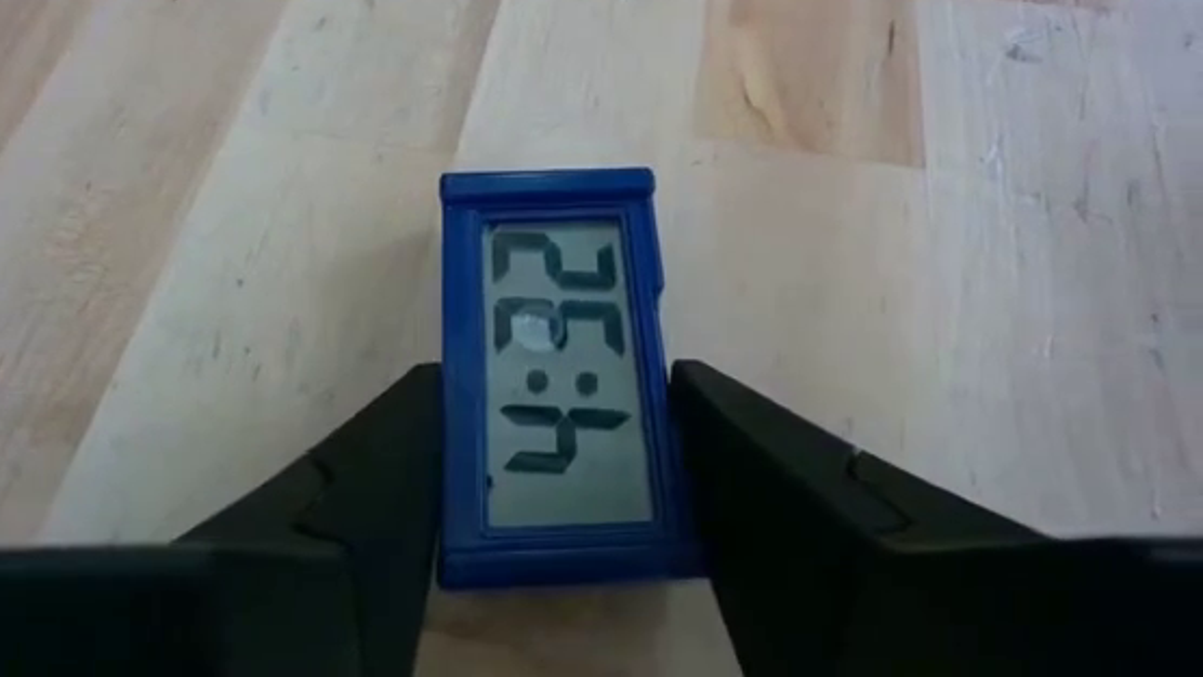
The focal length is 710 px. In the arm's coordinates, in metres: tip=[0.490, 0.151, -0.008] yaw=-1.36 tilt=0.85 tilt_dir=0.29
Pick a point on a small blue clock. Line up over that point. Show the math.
Small blue clock: at (552, 379)
Spot straight below the gripper: (576, 407)
Offset right in the image ≈ -0.003 m
Offset up in the image ≈ 0.000 m
Image right, in the arm's axes = (cos(yaw), sin(yaw)) = (cos(-1.36), sin(-1.36)) = (0.209, -0.978)
Image up, in the arm's axes = (-sin(yaw), cos(yaw)) = (0.978, 0.209)
Move = offset right × image right + offset up × image up = -0.003 × (0.209, -0.978) + 0.000 × (0.978, 0.209) = (-0.001, 0.003) m
Target = tip + move = (0.490, 0.151) + (-0.001, 0.003) = (0.489, 0.154) m
Distance to move = √((-0.001)² + 0.003²) = 0.003 m
Lined up before moving (within 0.02 m)? 0.003 < 0.02, so yes
